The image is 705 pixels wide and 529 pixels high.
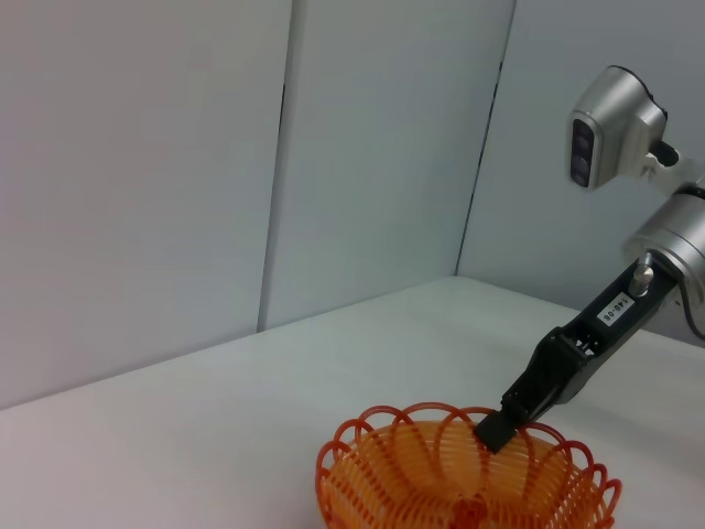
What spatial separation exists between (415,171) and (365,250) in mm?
116

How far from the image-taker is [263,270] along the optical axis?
59.3 centimetres

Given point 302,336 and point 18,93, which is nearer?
point 18,93

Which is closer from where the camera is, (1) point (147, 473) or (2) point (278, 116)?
(1) point (147, 473)

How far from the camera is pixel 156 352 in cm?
51.5

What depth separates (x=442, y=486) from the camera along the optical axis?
391mm

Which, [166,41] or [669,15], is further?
[669,15]

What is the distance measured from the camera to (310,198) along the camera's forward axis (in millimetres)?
615

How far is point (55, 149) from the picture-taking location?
0.40m

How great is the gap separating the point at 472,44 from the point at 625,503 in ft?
1.79

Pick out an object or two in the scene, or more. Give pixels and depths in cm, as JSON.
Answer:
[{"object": "basket", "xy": [463, 485], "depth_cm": 39.3}]

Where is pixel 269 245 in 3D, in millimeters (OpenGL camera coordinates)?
(-67, 20, -589)

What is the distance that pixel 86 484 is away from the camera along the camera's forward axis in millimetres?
363

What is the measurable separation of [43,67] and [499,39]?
0.61m

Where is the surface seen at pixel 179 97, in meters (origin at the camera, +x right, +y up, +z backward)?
(-0.113, 0.116, -0.460)

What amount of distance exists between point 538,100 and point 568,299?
261mm

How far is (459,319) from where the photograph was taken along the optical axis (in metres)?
0.75

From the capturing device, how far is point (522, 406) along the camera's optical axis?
388 millimetres
